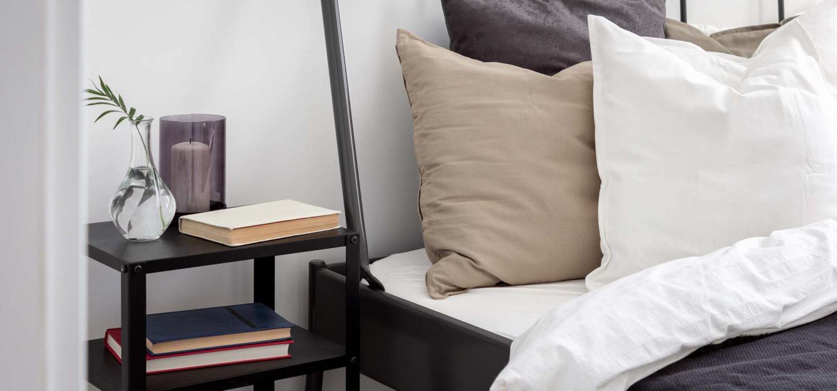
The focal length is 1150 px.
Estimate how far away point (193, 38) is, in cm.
179.6
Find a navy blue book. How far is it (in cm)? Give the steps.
Location: (214, 328)
Edges: (145, 333), (291, 323)
Apparent size = √((291 − 145)² + (333 − 323)²) = 146 px
Actual size ≈ 20.0 cm
Depth = focal length × actual size / apparent size = 1150 × 20.0 / 146 = 157.5 cm
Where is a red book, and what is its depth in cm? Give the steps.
Location: (200, 355)
Edges: (111, 353), (289, 355)
Apparent size = √((289 − 111)² + (355 − 353)²) = 178 px
Actual size ≈ 23.8 cm
Depth = focal length × actual size / apparent size = 1150 × 23.8 / 178 = 153.8 cm
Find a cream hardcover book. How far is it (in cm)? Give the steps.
Location: (259, 223)
Edges: (179, 228), (338, 216)
Apparent size = √((338 − 179)² + (228 − 216)²) = 159 px
Actual size ≈ 21.7 cm
Depth = focal length × actual size / apparent size = 1150 × 21.7 / 159 = 156.9 cm
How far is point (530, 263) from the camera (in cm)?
172.0
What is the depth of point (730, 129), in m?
1.69
